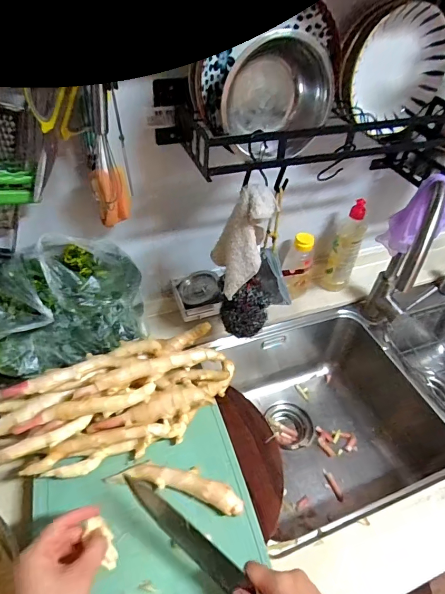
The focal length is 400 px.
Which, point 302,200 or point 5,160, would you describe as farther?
point 302,200

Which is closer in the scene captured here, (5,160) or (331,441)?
(5,160)

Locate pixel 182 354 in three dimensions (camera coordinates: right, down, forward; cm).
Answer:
(-5.8, 8.4, 57.6)

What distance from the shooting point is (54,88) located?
0.482 metres

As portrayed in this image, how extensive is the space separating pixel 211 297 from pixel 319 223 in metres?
0.285

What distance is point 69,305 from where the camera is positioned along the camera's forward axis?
62.7cm

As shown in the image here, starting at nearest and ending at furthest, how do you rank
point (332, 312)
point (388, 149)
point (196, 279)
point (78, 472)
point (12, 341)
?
point (78, 472) → point (12, 341) → point (388, 149) → point (196, 279) → point (332, 312)

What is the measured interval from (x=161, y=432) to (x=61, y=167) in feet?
1.344

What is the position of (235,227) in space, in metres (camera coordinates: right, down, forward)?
(0.018, -0.096, 0.551)

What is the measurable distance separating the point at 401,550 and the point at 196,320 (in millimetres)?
487

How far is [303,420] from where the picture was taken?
0.908 metres

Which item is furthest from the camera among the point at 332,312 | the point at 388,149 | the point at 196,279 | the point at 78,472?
the point at 332,312

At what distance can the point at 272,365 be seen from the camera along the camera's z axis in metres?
0.968

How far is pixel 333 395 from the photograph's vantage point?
0.951 m

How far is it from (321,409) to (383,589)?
16.51 inches

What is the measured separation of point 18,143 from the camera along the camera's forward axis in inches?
20.73

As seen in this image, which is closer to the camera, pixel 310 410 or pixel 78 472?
pixel 78 472

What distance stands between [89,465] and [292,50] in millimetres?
587

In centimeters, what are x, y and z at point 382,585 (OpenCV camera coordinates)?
(21.6, 39.0, 53.5)

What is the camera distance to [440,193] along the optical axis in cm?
57.9

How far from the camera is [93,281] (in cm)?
62.6

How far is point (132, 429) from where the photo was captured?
0.544m

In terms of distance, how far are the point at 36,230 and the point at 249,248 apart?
335 mm
